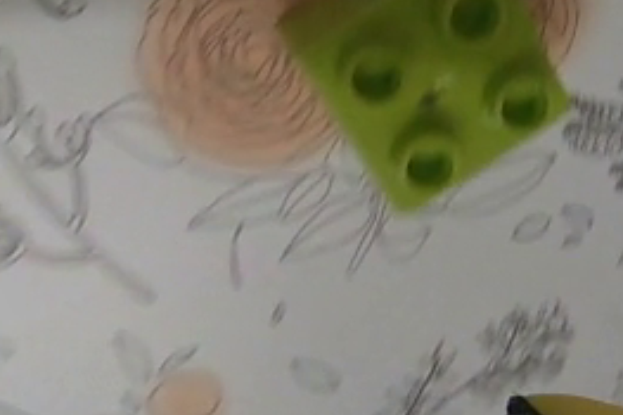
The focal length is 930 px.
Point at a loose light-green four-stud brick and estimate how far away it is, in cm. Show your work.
Location: (429, 62)
Endpoints: (336, 122), (525, 3)
Apparent size = sqrt((525 - 336)^2 + (122 - 3)^2) = 223 px
Physical size: about 3.1 cm
Distance from the camera = focal length * physical size / apparent size = 930 * 3.1 / 223 = 12.9 cm
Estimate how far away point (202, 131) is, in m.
0.154
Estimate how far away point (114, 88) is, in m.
0.150
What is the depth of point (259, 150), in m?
0.156
